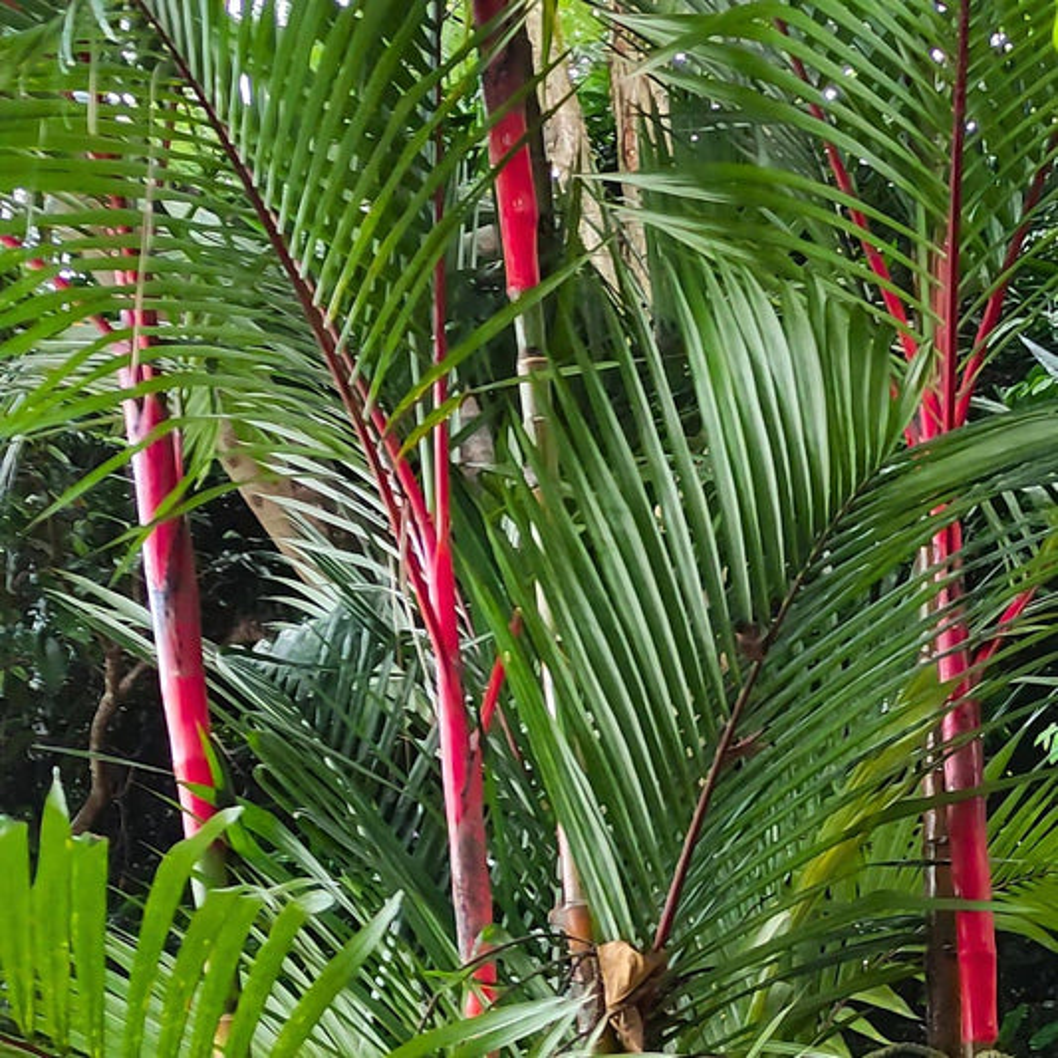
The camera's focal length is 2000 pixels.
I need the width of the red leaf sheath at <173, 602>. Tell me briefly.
Approximately 0.08 m.

